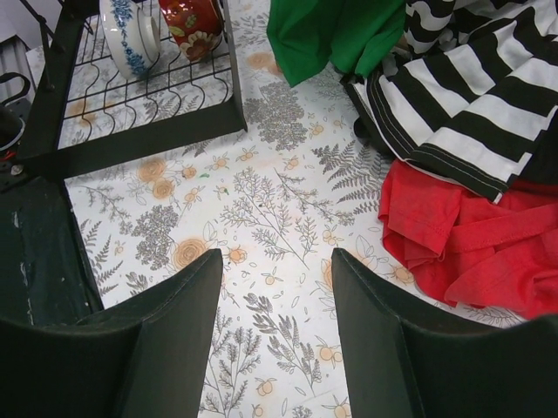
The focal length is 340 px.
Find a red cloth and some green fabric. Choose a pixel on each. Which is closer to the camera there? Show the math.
Red cloth: pixel (473, 252), depth ≈ 27.7 cm
Green fabric: pixel (351, 34), depth ≈ 41.1 cm
Depths: 27.7 < 41.1
Closer: red cloth
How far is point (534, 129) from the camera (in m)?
0.26
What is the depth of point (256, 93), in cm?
49.4
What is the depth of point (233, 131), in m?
0.43
